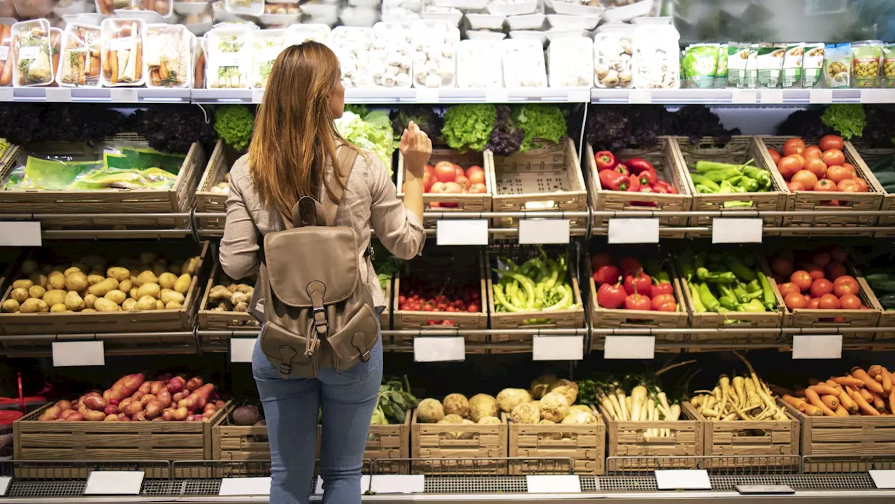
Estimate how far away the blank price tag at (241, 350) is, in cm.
326.2
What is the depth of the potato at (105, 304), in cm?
333.0
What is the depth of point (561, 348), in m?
3.338
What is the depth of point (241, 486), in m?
3.143
